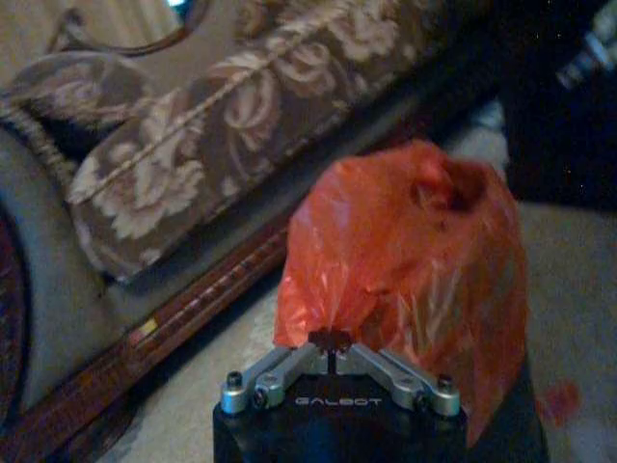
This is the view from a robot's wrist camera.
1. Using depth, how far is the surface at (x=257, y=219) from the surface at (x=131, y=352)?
372 mm
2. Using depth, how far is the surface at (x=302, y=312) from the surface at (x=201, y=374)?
649 mm
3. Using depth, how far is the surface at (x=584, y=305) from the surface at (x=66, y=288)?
935 mm
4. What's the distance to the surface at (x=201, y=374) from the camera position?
788 mm
